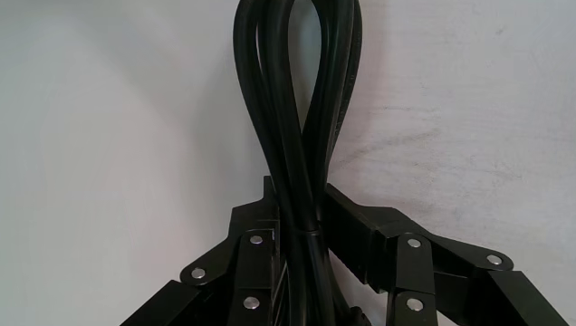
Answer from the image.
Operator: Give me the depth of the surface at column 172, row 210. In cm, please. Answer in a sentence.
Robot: The depth of the surface at column 172, row 210 is 19.3 cm.
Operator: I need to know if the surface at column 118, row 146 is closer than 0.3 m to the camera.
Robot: yes
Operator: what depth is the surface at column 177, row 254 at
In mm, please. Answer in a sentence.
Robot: The distance from the camera to the surface at column 177, row 254 is 200 mm.
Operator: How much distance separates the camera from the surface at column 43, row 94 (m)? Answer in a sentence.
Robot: Measured from the camera, the surface at column 43, row 94 is 0.197 m away.
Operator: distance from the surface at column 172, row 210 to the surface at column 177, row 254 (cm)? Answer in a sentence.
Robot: In the real scene, the surface at column 172, row 210 and the surface at column 177, row 254 are separated by 2.4 cm, point to point.
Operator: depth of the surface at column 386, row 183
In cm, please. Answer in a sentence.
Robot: The camera sees the surface at column 386, row 183 at a depth of 15.8 cm.
